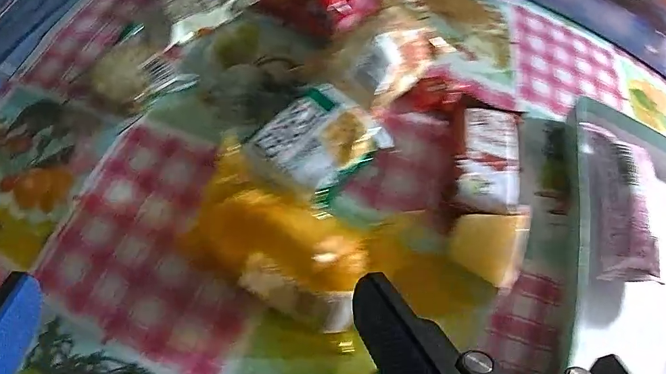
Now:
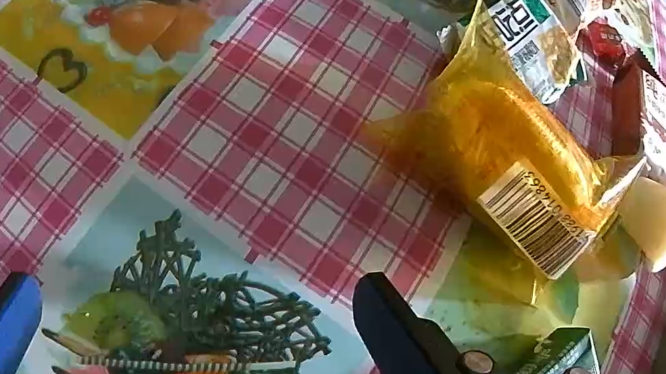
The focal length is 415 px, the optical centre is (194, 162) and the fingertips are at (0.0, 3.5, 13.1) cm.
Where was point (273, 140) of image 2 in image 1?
[115, 259]
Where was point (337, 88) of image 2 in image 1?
[158, 215]
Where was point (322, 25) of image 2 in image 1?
[151, 166]
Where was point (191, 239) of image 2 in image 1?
[68, 332]
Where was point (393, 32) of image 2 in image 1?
[204, 159]
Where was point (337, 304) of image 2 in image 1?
[163, 368]
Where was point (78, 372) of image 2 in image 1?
out of view
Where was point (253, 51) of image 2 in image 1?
[100, 199]
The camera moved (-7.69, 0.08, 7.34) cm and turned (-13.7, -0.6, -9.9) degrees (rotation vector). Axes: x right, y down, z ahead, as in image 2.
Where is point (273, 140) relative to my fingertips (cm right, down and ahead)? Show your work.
In image 1: (115, 259)
Lens distortion: small
Corrected for the turn = (115, 259) rotated by (13.7, 0.6, 9.9) degrees = (115, 144)
Shift in x = 115 - 273 = -158 px
Pixels from centre = 115 - 194 = -79 px
Depth = (focal length * move right - pixels from centre * move ahead) / shift = (415 * (-7.69) - (-79) * 7.34) / (-158) = (-3191.35 - (-579.86)) / (-158) = -2611.49 / (-158) = 16.5 cm
Right of the camera = (x - centre x) * depth / focal length = (273 - 194) * 16.5 / 415 = 3.1 cm
Down from the camera = (y - centre y) * depth / focal length = (140 - 162) * 16.5 / 415 = -0.9 cm
From the fingertips = (right, down, depth) - fingertips = (3.1, -0.9, 16.5) - (0.0, 3.5, 13.1) = (3.1, -4.4, 3.4) cm
Would the fingertips close on that exact spot? no
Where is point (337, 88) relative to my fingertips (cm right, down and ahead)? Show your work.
In image 1: (158, 215)
Lens distortion: small
Corrected for the turn = (158, 215) rotated by (13.7, 0.6, 9.9) degrees = (162, 109)
Shift in x = 162 - 337 = -175 px
Pixels from centre = 162 - 194 = -32 px
Depth = (focal length * move right - pixels from centre * move ahead) / shift = (415 * (-7.69) - (-32) * 7.34) / (-175) = (-3191.35 - (-234.88)) / (-175) = -2956.47 / (-175) = 16.9 cm
Right of the camera ≈ 6.2 cm
Down from the camera ≈ -3.2 cm
From the fingertips = (right, down, depth) - fingertips = (6.2, -3.2, 16.9) - (0.0, 3.5, 13.1) = (6.2, -6.7, 3.8) cm
Would the fingertips close on that exact spot? no
